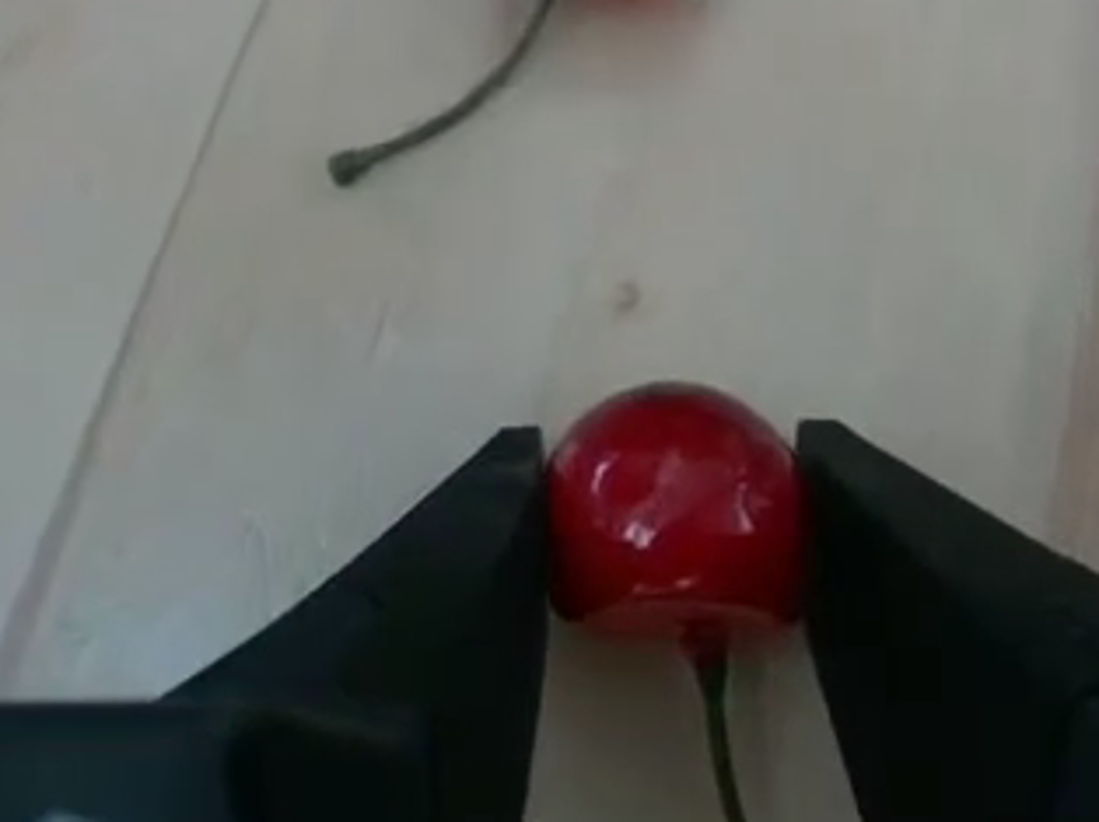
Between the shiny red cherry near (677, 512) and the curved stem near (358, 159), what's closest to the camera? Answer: shiny red cherry
